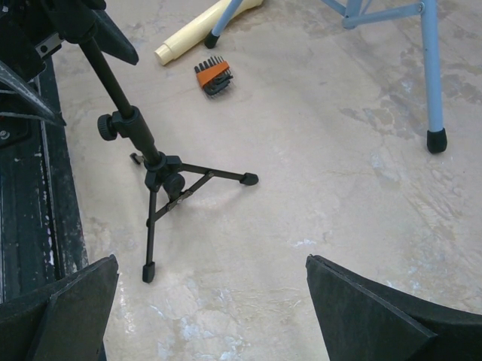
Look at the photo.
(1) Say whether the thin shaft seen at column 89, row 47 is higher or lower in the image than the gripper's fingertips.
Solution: higher
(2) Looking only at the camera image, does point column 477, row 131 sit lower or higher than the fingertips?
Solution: higher
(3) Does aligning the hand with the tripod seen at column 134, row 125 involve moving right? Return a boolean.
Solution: false
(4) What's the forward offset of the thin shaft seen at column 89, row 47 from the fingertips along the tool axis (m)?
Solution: about 0.126 metres
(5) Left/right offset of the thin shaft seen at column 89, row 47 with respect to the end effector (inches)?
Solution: left: 3.0 inches
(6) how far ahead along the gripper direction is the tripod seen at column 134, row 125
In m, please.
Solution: about 0.139 metres
